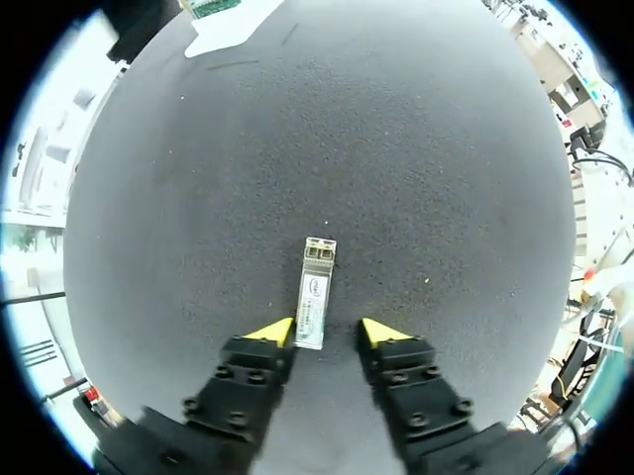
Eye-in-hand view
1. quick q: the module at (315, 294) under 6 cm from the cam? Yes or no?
No.
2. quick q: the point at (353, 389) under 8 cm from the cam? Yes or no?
No.
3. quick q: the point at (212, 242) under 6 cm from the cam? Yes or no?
No.
